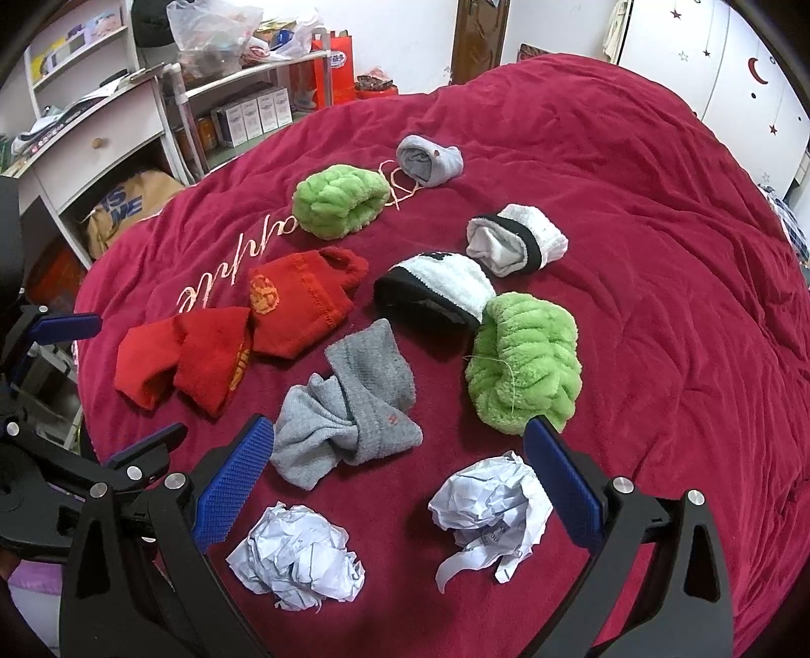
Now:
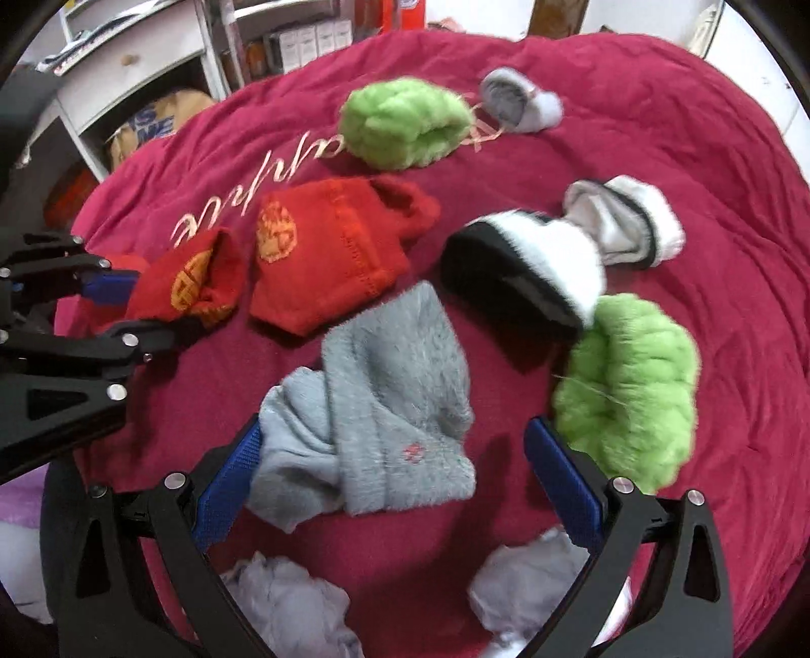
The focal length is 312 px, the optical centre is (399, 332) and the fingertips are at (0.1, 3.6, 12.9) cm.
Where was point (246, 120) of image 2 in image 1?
[218, 206]
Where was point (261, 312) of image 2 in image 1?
[263, 347]
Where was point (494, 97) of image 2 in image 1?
[408, 161]
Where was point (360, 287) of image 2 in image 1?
[324, 322]
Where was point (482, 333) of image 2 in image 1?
[411, 341]
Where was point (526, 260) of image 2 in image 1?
[429, 287]
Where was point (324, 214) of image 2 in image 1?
[294, 279]
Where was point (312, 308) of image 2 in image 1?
[297, 339]
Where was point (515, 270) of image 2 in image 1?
[423, 295]
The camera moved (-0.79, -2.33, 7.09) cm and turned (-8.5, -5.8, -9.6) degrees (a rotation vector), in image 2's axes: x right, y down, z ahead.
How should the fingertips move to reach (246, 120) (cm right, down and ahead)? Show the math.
Match in image 1: (218, 206)
Lens distortion: too large to triangulate
Depth ≈ 19.9 cm
Right of the camera ≈ -13.2 cm
Down from the camera ≈ -18.3 cm
Offset = (right, down, depth) - fingertips = (-13.2, -18.3, 19.9) - (0.1, 3.6, 12.9) = (-13.3, -21.9, 7.0) cm
Between the fingers? no
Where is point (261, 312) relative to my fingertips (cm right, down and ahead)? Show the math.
Match in image 1: (263, 347)
Lens distortion: too large to triangulate
Depth ≈ 12.3 cm
Right of the camera ≈ -5.8 cm
Down from the camera ≈ -0.9 cm
Offset = (right, down, depth) - fingertips = (-5.8, -0.9, 12.3) - (0.1, 3.6, 12.9) = (-5.9, -4.5, -0.6) cm
Between the fingers? no
